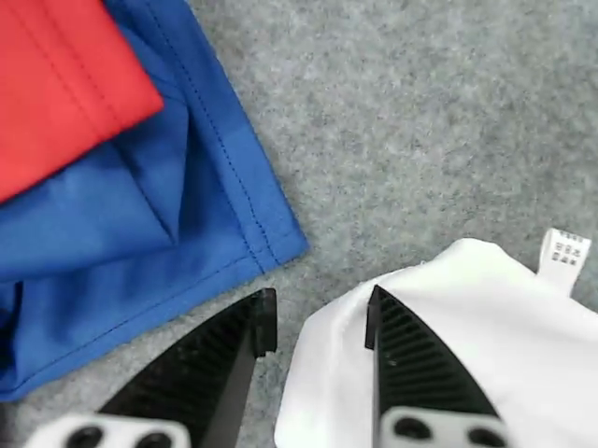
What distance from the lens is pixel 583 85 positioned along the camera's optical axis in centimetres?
15.1

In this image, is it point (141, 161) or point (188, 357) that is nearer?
point (188, 357)

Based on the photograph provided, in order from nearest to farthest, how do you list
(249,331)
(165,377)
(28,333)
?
(165,377), (249,331), (28,333)

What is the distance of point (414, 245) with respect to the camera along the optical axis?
14.9 centimetres

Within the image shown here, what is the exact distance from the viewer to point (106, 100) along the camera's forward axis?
0.107m

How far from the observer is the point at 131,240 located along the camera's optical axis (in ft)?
0.385

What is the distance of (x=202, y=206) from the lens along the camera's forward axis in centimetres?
14.5

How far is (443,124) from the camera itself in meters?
0.151

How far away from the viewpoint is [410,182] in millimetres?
150

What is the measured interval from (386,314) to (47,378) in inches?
4.39

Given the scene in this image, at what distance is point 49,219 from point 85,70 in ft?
0.129

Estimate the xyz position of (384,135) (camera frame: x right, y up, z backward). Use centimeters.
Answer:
(3.4, 3.0, -15.0)

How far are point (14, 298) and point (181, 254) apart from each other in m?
0.057

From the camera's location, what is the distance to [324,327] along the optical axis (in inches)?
5.39

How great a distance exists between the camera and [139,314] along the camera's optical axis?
5.59 inches

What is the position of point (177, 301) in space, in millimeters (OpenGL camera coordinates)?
(-37, -27, -142)

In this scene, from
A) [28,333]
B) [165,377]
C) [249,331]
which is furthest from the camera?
[28,333]

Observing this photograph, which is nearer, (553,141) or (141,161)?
(141,161)

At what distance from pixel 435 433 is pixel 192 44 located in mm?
132

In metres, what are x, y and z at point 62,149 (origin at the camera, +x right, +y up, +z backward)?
(-0.057, 0.017, -0.107)

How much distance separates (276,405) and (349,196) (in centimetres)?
7.6

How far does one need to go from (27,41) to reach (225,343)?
0.085 meters

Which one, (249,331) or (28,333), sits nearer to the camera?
(249,331)
